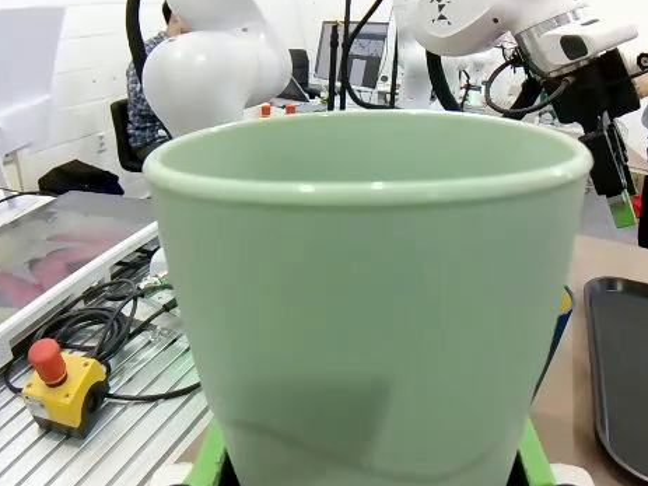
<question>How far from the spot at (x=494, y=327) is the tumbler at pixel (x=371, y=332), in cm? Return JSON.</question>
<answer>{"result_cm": 1.8}</answer>
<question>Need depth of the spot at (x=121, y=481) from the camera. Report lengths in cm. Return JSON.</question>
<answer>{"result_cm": 44.3}</answer>
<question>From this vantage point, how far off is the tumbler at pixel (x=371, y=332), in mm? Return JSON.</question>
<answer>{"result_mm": 65}</answer>
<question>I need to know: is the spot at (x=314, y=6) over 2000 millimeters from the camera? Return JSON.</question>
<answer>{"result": true}</answer>
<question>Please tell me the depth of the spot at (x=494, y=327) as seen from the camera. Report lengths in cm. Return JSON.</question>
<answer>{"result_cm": 6.8}</answer>
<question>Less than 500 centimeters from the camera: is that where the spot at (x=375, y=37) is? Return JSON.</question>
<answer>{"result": true}</answer>
